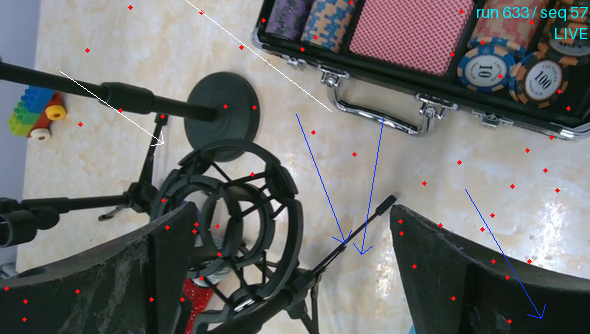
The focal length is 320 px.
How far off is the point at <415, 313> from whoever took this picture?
I'd say 11.6 centimeters.
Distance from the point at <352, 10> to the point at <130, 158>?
Straight line: 38.3 centimeters.
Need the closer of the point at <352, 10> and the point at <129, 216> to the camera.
Looks like the point at <352, 10>.
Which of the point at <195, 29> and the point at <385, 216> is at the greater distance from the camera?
The point at <195, 29>, by depth.
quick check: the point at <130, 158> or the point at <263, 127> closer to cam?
The point at <263, 127> sits closer.
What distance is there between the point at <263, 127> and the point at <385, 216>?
They're about 16.8 centimeters apart.
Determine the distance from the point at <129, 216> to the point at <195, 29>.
They're about 29.1 centimeters apart.
